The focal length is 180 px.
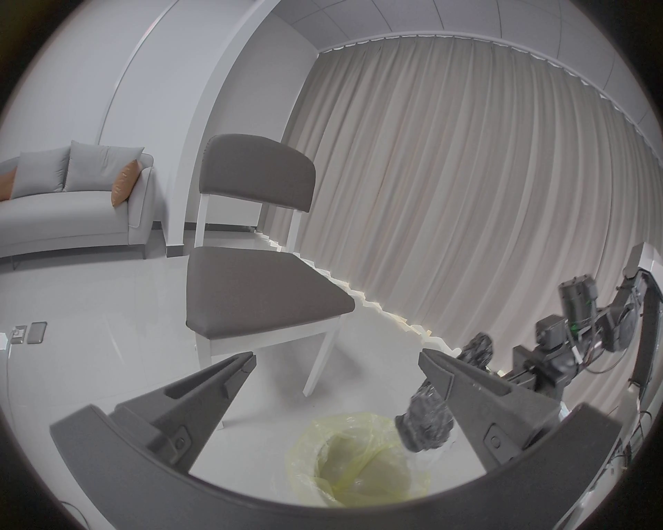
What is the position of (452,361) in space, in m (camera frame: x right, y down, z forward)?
(0.054, 0.043, 0.066)

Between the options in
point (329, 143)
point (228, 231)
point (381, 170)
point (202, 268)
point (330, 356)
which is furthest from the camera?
point (228, 231)

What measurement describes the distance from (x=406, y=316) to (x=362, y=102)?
2.069 metres

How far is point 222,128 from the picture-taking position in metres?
1.439

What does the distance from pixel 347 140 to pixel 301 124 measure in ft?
2.594

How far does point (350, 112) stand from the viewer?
4.757 feet

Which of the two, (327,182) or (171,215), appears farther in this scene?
(327,182)

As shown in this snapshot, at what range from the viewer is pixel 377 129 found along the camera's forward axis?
1.355m

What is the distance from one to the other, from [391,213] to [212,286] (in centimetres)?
139.2

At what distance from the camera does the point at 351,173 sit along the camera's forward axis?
1534mm

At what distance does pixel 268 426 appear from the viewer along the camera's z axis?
426mm

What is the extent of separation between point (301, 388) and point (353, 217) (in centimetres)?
133.8

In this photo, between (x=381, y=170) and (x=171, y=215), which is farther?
(x=381, y=170)

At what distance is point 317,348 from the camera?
843mm

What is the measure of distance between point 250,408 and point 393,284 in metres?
1.245

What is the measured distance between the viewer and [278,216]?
2128 millimetres

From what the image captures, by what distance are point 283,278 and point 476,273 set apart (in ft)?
4.192

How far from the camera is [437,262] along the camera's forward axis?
45.86 inches

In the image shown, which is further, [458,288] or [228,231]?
[228,231]

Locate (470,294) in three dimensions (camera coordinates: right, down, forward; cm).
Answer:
(98.5, 19.8, 107.2)

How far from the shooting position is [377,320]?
129.6cm

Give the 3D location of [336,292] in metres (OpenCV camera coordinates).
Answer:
(0.011, 0.070, 0.471)

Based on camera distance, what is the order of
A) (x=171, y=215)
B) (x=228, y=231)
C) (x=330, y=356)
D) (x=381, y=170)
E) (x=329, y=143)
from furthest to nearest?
(x=228, y=231), (x=329, y=143), (x=381, y=170), (x=171, y=215), (x=330, y=356)
